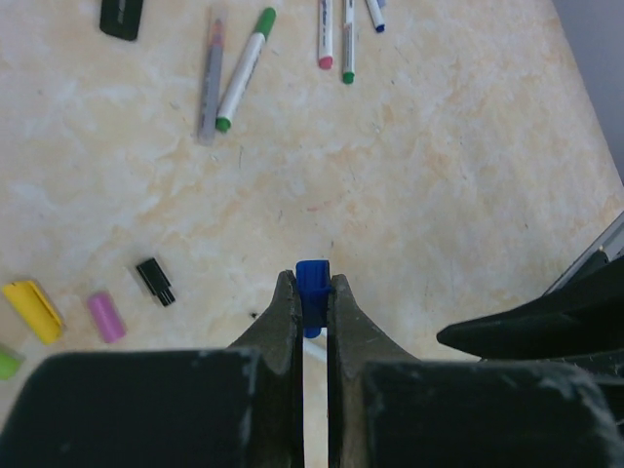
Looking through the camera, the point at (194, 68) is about 12 in away.
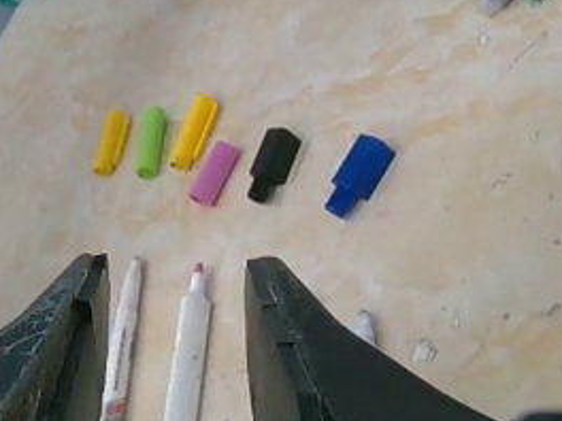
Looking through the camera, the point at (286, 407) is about 4 in away.
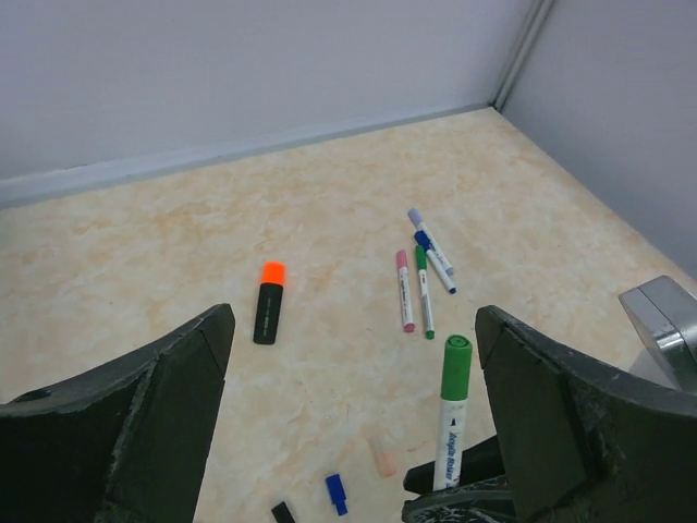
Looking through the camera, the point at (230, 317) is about 6 in away.
